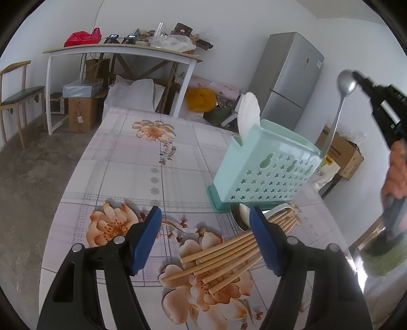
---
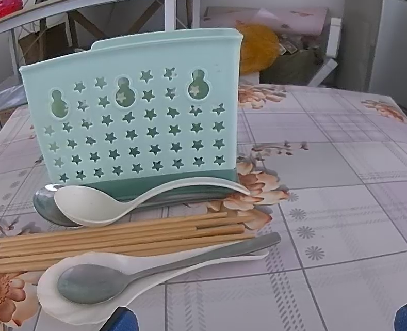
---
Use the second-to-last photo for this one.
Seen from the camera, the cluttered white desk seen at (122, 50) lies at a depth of 61 cm.
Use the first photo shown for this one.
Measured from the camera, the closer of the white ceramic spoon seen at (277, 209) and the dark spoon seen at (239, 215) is the dark spoon.
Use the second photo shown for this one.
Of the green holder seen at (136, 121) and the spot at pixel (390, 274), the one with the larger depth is the green holder seen at (136, 121).
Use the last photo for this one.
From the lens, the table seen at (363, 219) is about 25 cm away.
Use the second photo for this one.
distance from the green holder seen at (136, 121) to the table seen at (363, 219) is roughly 21 cm
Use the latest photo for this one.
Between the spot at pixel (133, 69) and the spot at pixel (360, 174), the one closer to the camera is the spot at pixel (133, 69).
